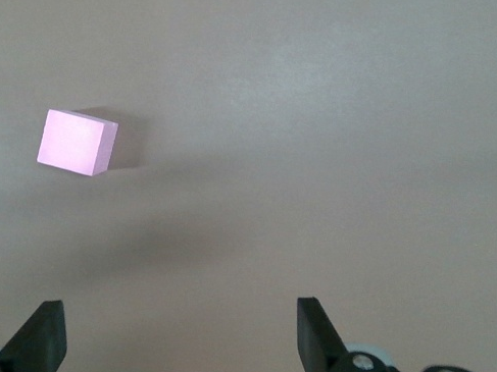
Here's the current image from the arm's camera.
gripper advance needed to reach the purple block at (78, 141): 0.264 m
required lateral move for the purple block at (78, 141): left
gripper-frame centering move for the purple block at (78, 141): left 0.125 m; up 0.050 m
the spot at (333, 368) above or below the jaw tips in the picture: below
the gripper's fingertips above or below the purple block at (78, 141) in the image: below
